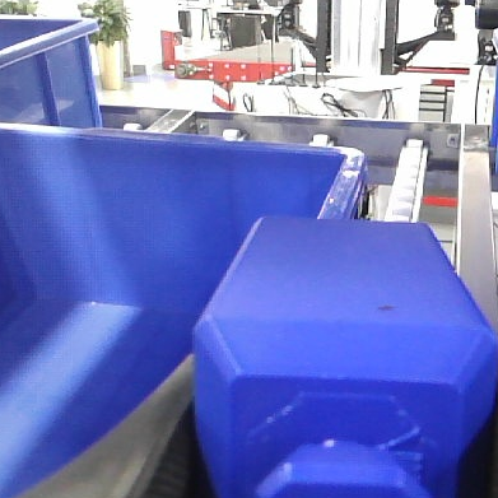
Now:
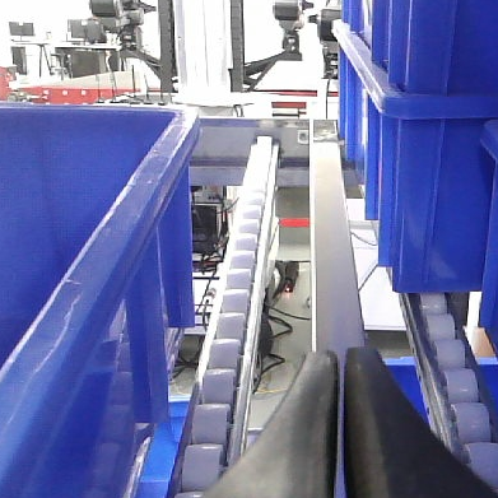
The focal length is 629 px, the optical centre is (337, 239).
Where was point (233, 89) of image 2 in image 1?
[383, 70]
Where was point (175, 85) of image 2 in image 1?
[328, 64]
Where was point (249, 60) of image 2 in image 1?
[401, 41]
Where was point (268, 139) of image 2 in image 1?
[418, 143]
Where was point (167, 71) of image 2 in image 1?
[322, 52]
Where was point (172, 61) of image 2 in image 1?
[327, 41]
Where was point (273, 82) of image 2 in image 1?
[423, 60]
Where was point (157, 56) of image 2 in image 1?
[313, 36]
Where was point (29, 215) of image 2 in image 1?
[217, 231]
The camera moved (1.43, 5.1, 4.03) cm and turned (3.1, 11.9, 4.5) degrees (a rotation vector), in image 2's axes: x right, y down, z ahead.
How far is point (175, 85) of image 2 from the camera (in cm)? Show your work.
Same point in image 1: (328, 64)
Lens distortion: small
Corrected for the turn = (328, 64) rotated by (-3.1, -11.9, -4.5) degrees = (183, 102)
Disparity in y = 102 - 85 = 17 px
Pixels from centre = 102 - 239 = -137 px
Depth = (focal length * move down - pixels from centre * move ahead) / disparity = (629 * 5.1 - (-137) * 4.03) / 17 = (3207.9 - (-552.11)) / 17 = 3760.01 / 17 = 221.2 cm
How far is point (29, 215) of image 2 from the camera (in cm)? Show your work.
Same point in image 1: (217, 231)
Lens distortion: small
Corrected for the turn = (217, 231) rotated by (-3.1, -11.9, -4.5) degrees = (75, 281)
Disparity in y = 281 - 215 = 66 px
Pixels from centre = 281 - 239 = 42 px
Depth = (focal length * move down - pixels from centre * move ahead) / disparity = (629 * 5.1 - 42 * 4.03) / 66 = (3207.9 - 169.26) / 66 = 3038.64 / 66 = 46.0 cm
